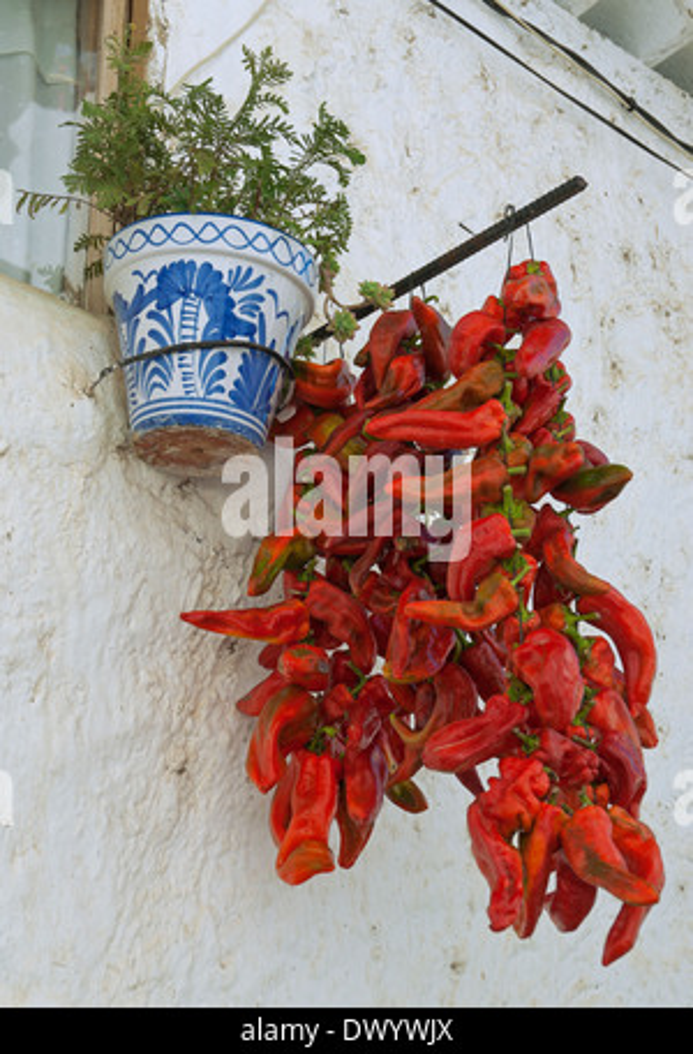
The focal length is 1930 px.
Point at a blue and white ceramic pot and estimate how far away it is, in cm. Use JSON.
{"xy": [206, 313], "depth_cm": 152.8}
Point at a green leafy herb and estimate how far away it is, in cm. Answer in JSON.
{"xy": [209, 153], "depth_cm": 156.4}
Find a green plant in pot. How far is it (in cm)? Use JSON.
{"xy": [209, 248], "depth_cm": 152.2}
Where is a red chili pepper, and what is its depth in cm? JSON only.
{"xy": [638, 865], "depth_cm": 135.8}
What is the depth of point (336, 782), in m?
1.498
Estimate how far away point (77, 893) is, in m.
1.512
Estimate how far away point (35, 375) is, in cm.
157.0
